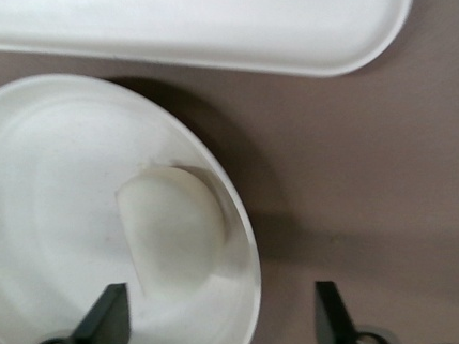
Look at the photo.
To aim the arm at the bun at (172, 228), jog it 30 mm left and 8 mm up.
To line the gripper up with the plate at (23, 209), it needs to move 129 mm left.
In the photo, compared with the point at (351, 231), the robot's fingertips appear lower.
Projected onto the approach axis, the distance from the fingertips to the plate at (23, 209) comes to 96 mm.
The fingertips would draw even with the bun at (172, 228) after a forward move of 62 mm.
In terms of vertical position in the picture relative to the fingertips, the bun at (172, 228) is further up.
